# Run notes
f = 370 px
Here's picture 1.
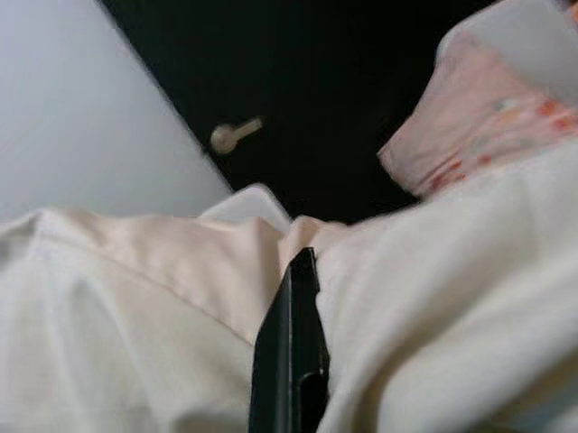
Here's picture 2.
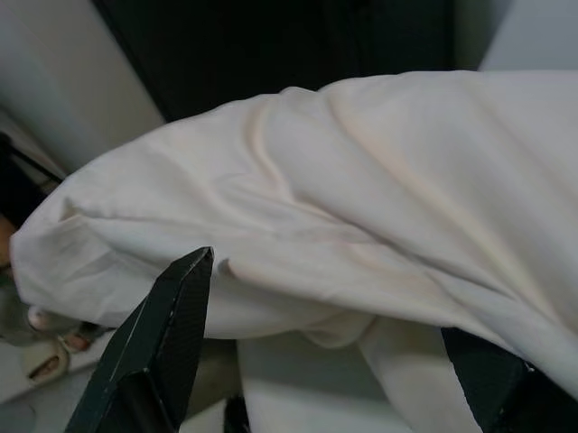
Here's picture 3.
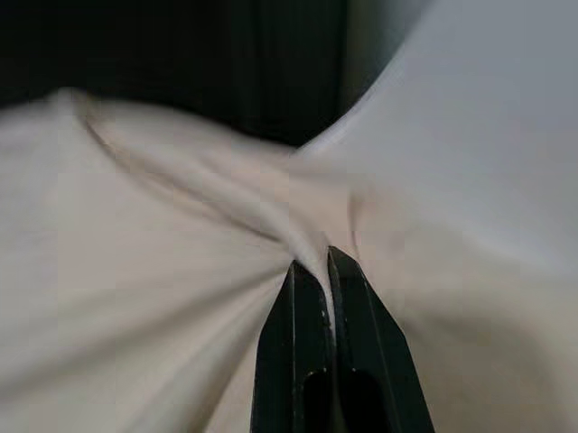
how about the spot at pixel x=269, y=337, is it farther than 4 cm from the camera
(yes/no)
Yes
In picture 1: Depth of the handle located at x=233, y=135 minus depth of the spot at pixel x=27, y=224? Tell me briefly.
The handle located at x=233, y=135 is 84 cm farther back.
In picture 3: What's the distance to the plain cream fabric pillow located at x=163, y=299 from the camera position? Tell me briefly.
The plain cream fabric pillow located at x=163, y=299 sits about 10 cm away.
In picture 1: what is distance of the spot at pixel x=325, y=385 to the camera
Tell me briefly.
Somewhere near 7 cm.
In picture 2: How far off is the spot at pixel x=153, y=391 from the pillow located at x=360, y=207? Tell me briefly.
approx 8 cm
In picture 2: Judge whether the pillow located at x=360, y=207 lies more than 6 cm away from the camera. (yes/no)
Yes
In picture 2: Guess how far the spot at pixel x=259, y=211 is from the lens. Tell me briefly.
Its depth is about 14 cm.
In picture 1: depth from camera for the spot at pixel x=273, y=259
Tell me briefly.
About 13 cm from the camera.
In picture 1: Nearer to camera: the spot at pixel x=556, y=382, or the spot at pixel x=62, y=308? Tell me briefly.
The spot at pixel x=556, y=382 is closer.
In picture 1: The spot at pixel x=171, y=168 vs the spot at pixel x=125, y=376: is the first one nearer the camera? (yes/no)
No
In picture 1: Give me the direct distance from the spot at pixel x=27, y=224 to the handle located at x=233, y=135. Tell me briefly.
Estimated: 87 cm.
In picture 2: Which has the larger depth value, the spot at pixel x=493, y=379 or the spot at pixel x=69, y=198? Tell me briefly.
the spot at pixel x=69, y=198
